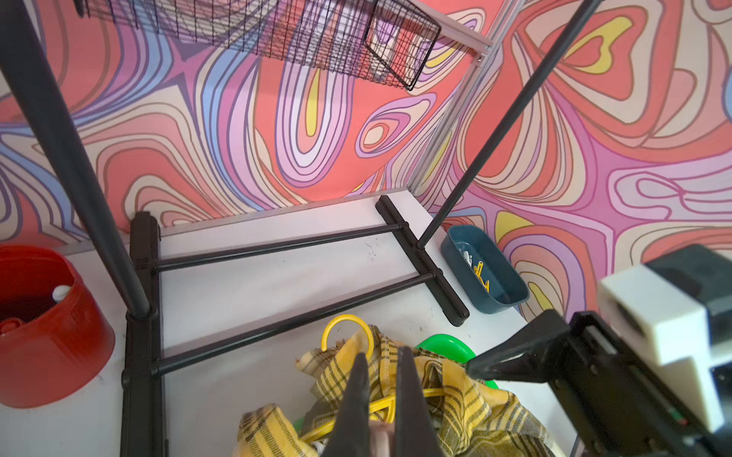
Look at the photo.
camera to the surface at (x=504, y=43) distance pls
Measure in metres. 0.676 metres.
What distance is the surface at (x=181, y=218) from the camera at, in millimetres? 526 millimetres.
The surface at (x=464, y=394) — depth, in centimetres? 25.8 centimetres.
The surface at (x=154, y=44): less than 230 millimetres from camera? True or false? False.
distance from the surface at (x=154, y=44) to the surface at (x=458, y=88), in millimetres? 710 millimetres.
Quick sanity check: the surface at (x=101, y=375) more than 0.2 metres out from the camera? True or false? True.
